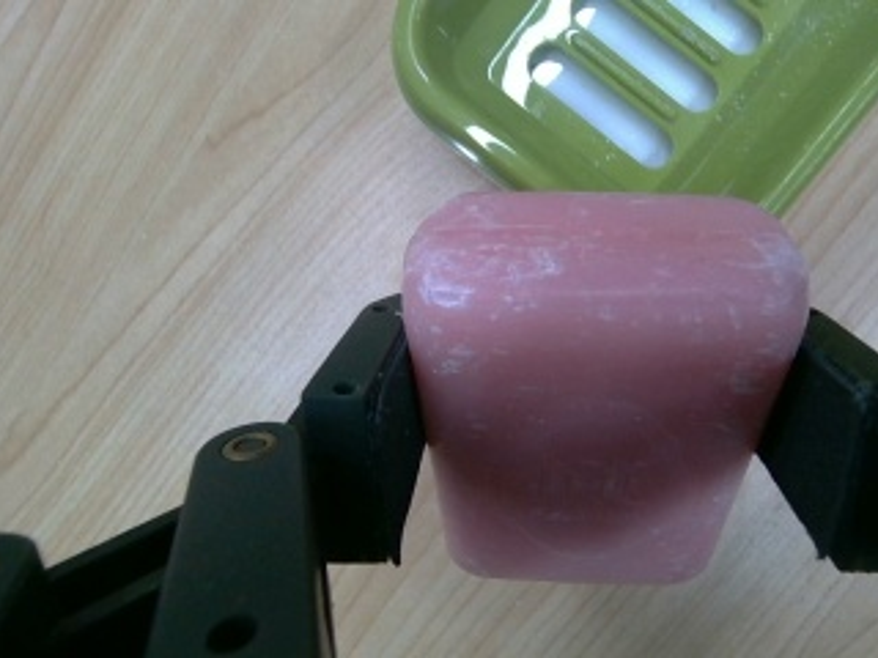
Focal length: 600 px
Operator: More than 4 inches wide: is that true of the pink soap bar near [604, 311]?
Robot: No.
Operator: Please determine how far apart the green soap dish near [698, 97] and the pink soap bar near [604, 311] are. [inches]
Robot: 4 inches.
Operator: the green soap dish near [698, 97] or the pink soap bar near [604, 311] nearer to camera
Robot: The pink soap bar.
